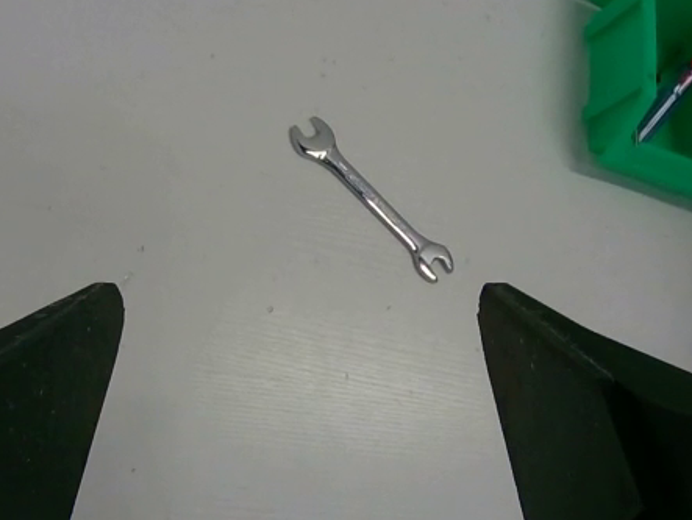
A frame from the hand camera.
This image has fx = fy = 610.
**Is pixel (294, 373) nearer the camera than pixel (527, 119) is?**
Yes.

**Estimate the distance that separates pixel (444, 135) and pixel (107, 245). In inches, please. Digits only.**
10.6

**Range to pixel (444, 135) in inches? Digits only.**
19.1

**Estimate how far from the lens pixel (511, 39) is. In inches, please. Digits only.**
21.1

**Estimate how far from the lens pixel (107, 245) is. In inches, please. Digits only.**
14.8

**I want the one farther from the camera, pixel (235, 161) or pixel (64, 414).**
pixel (235, 161)

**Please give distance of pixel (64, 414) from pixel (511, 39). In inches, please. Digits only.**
20.3

